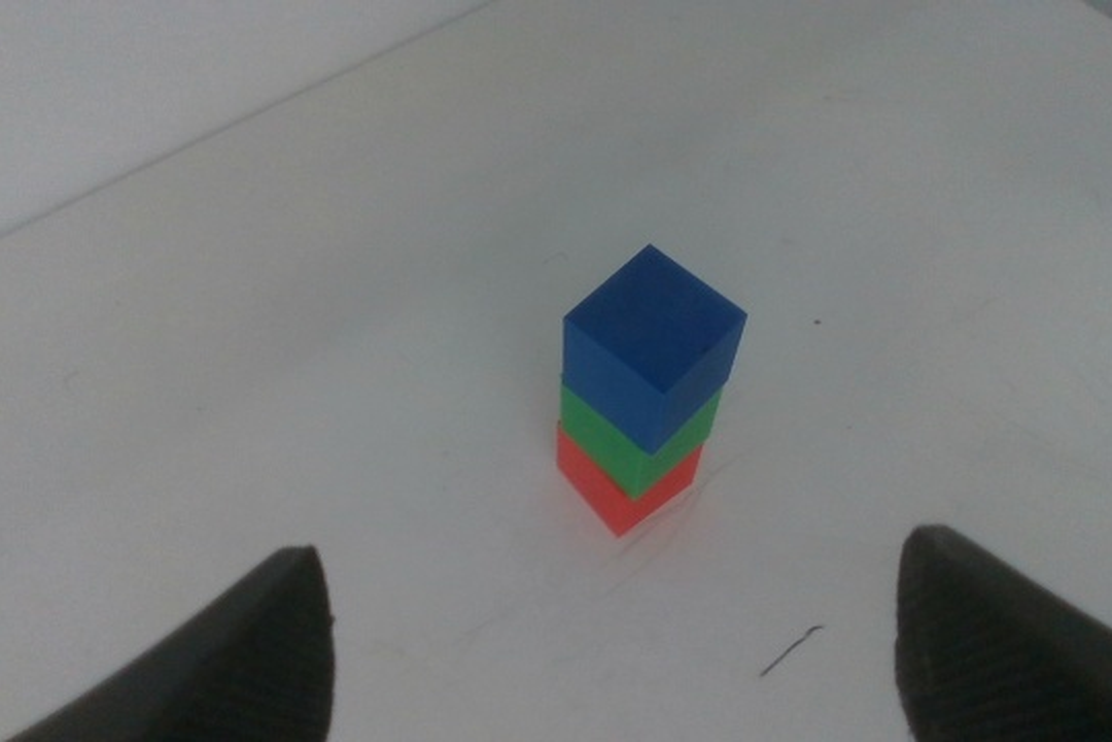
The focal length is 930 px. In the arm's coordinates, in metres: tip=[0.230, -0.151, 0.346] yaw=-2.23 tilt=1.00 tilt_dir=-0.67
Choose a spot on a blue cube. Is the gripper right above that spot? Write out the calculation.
Blue cube: pixel (651, 345)
Going straight down, the gripper lands: below the image
Gap right in the image ≈ 0.020 m
Gap up in the image ≈ 0.161 m
Image right, in the arm's axes = (cos(yaw), sin(yaw)) = (cos(-2.23), sin(-2.23)) = (-0.612, -0.790)
Image up, in the arm's axes = (-sin(yaw), cos(yaw)) = (0.790, -0.612)
Move = gap right · image right + gap up · image up = 0.020 · (-0.612, -0.790) + 0.161 · (0.790, -0.612) = (0.115, -0.114) m
New position = tip + move = (0.230, -0.151) + (0.115, -0.114) = (0.345, -0.265) m
Distance to move = √(0.115² + (-0.114)²) = 0.162 m
Lined up (within 0.02 m)? 0.162 ≥ 0.02, so no
